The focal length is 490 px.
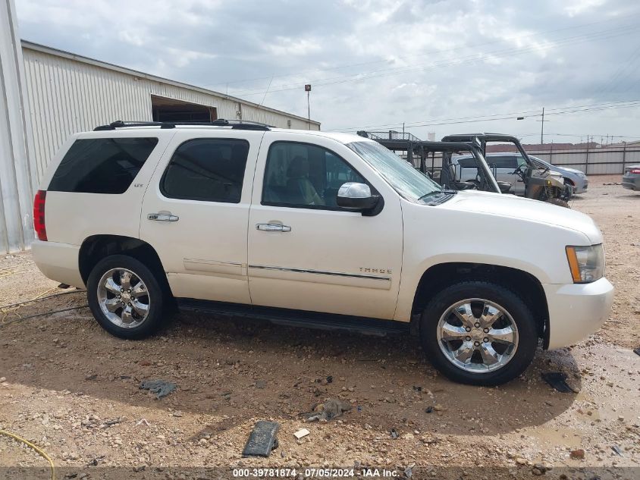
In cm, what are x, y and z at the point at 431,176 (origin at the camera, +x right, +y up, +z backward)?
(221, 127, -967)

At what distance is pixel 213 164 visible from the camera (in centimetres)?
426

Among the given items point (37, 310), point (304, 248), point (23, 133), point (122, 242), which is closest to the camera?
point (304, 248)

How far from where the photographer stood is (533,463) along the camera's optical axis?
9.34 ft

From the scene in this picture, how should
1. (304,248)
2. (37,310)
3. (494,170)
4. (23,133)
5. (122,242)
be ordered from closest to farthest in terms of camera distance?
(304,248) → (122,242) → (37,310) → (23,133) → (494,170)

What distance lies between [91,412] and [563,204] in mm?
10430

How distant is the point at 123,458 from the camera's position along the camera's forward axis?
9.55ft

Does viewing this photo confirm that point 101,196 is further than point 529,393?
Yes

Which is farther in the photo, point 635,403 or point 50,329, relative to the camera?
point 50,329

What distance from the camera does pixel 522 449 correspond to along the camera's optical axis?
2980 mm

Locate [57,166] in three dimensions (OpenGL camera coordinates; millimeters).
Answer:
(-2567, 719, -4748)

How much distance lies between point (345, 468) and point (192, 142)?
9.82 feet

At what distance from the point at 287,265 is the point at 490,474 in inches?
80.4

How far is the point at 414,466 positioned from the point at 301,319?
5.12 feet

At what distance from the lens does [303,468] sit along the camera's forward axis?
9.24 ft

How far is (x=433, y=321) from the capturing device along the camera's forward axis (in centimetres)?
370

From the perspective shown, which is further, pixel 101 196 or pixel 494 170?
pixel 494 170

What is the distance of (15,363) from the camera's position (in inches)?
166

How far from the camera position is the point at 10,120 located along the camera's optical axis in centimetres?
880

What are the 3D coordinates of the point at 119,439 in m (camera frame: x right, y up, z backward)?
(-1.28, -1.27, -3.09)

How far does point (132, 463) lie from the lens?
286 cm

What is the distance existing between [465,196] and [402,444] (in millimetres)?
2345

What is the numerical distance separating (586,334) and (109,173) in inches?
167
